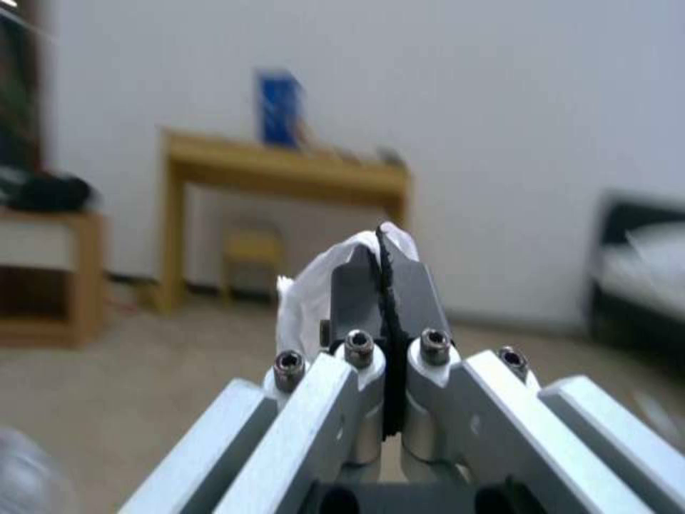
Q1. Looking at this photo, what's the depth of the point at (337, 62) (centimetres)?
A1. 230.4cm.

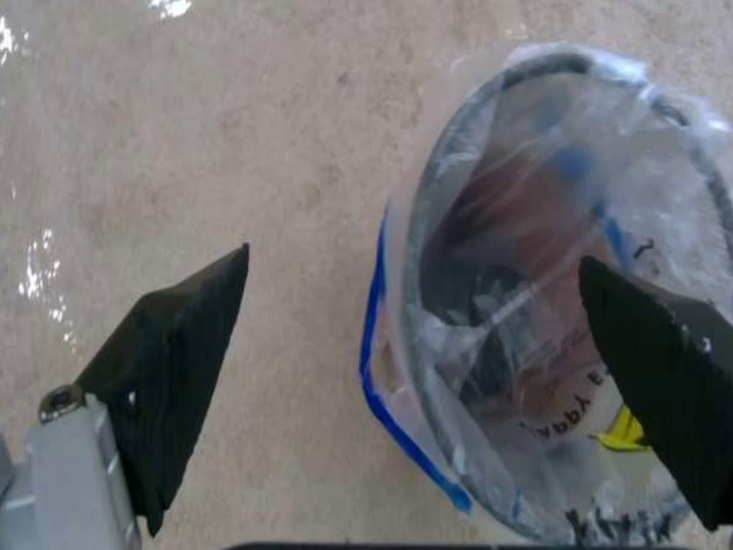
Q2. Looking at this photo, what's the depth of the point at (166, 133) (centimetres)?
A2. 48.8cm.

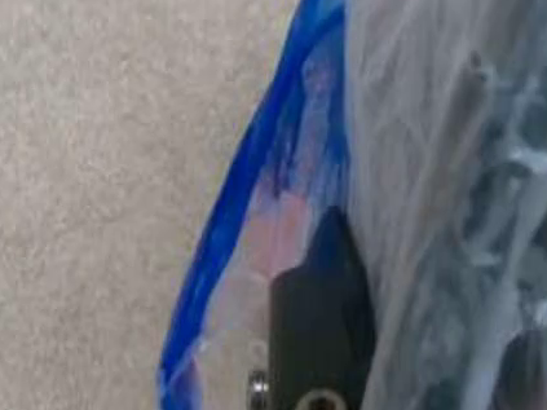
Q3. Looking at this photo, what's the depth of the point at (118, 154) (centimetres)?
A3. 36.1cm.

